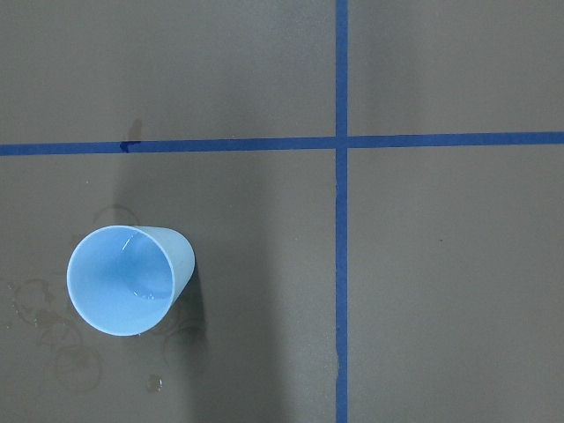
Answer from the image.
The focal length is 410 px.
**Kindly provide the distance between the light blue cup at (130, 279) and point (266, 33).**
Roughly 0.240 meters in a straight line.

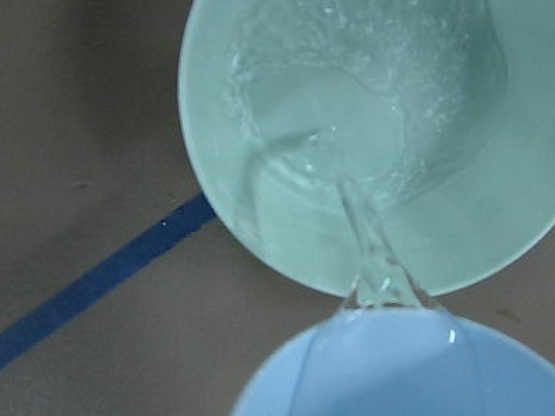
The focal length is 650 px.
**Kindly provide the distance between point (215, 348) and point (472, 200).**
Roughly 0.102 meters in a straight line.

